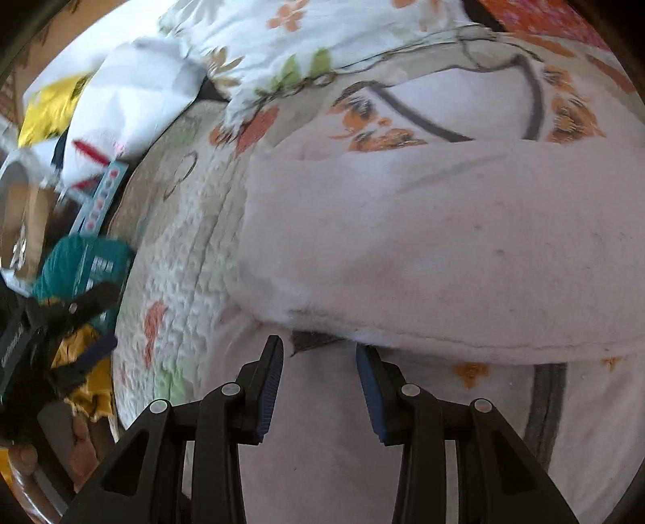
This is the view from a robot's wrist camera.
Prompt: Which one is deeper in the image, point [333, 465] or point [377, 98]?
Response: point [377, 98]

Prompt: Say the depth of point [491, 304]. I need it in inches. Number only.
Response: 3.6

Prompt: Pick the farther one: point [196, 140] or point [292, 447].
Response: point [196, 140]

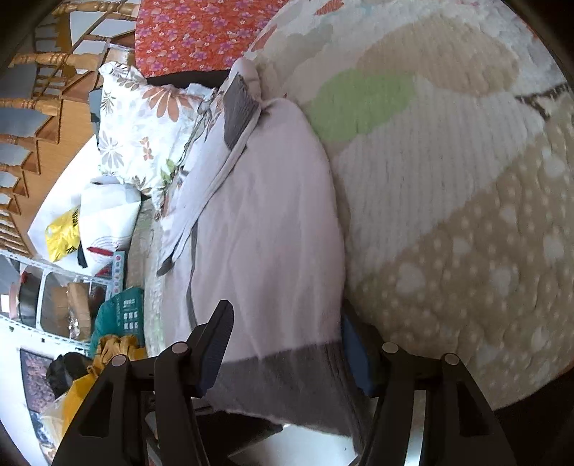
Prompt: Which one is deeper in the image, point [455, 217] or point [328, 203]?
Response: point [328, 203]

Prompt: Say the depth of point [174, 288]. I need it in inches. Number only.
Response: 14.4

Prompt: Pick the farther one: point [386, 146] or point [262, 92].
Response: point [262, 92]

